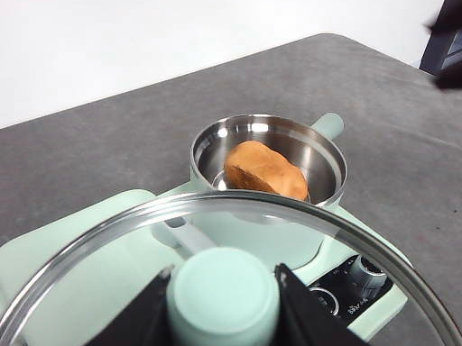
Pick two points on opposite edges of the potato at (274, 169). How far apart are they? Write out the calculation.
True span ≈ 7.9 cm
Edges: (226, 161), (302, 174)
Apparent span = sqrt((302 - 226)^2 + (174 - 161)^2) = 77 px
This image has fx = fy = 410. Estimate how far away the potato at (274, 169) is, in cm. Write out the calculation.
Depth = focal length * true span / apparent span = 410 * 7.9 / 77 = 42.1 cm
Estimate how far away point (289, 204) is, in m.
0.183
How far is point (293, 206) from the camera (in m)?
0.183
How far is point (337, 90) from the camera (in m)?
0.825
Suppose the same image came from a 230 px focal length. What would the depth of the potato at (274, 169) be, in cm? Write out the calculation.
Depth = focal length * true span / apparent span = 230 * 7.9 / 77 = 23.6 cm
